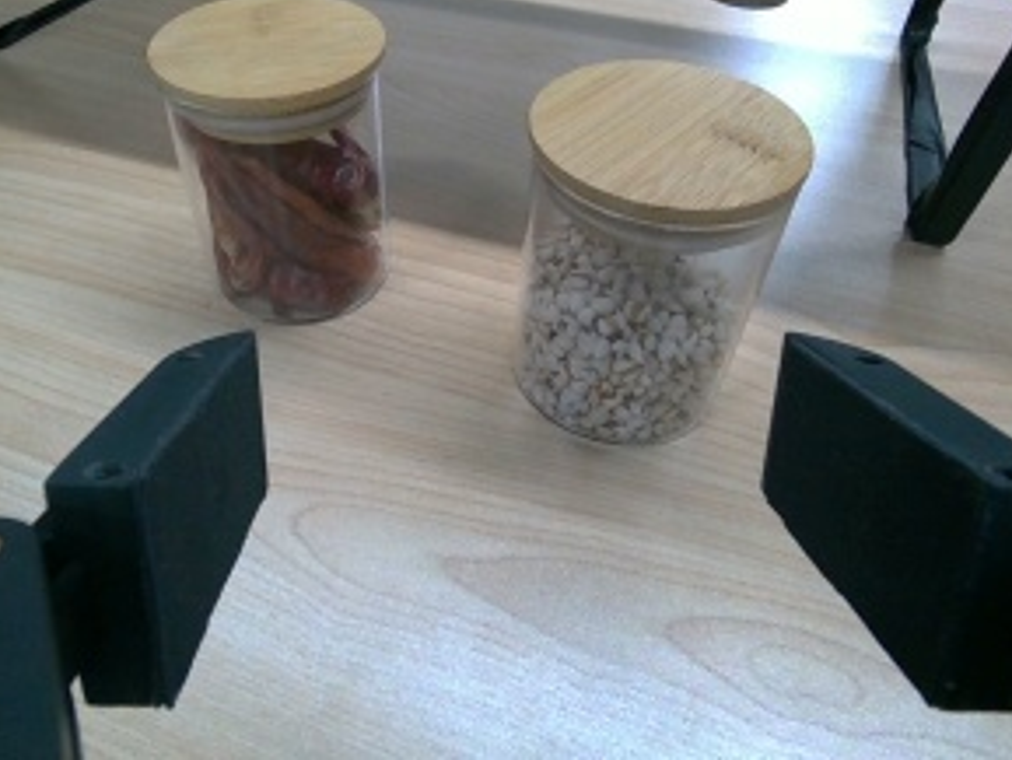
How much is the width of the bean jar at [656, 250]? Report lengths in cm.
Around 6.0 centimetres across.
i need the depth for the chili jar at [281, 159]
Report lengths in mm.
Roughly 213 millimetres.
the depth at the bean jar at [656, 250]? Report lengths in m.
0.172 metres, roughly.
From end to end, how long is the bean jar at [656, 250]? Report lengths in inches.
It measures roughly 4.1 inches.
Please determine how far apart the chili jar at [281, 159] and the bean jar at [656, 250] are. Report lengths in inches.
I'd say 4.2 inches.
